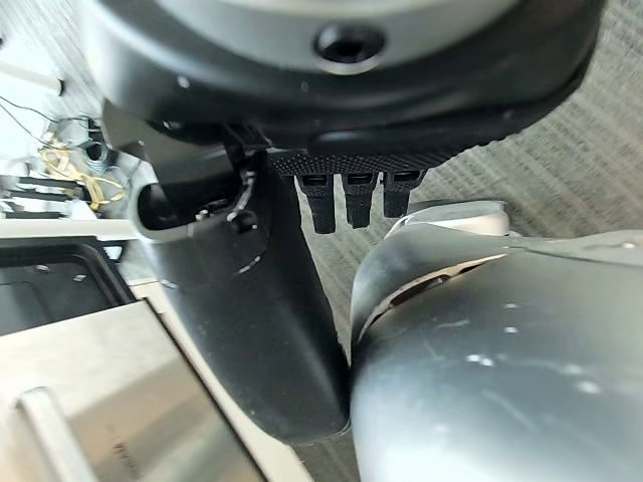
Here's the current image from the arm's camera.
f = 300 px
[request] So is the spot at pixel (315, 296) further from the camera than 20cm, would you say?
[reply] No.
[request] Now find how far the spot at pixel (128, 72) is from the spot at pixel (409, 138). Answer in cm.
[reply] About 4.7cm.
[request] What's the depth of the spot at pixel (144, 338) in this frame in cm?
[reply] About 32.2cm.
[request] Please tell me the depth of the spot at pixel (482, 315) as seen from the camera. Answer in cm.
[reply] About 7.8cm.
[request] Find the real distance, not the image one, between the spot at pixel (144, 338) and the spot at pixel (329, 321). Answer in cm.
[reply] About 31.3cm.
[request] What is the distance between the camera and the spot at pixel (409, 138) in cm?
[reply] About 5.5cm.
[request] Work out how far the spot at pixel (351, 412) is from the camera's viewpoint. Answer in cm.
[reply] About 9.5cm.
